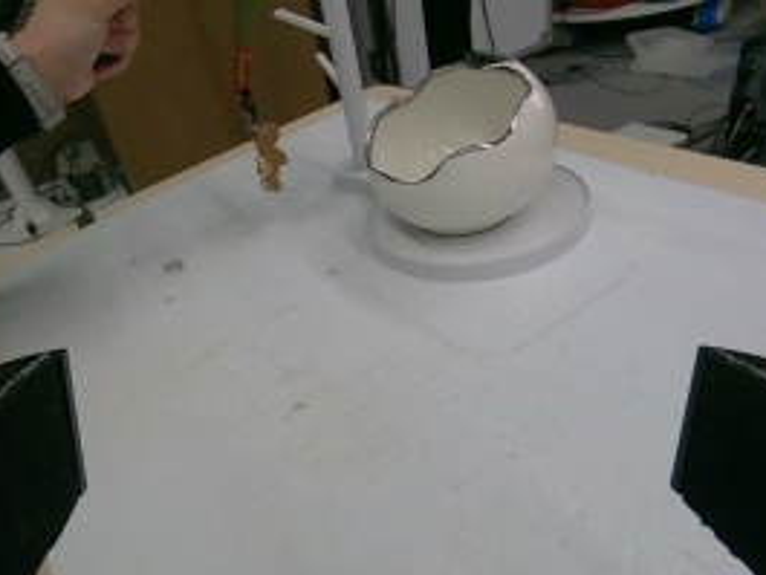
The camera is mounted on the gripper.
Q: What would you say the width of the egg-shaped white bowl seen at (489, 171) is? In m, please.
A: Approx. 0.126 m.
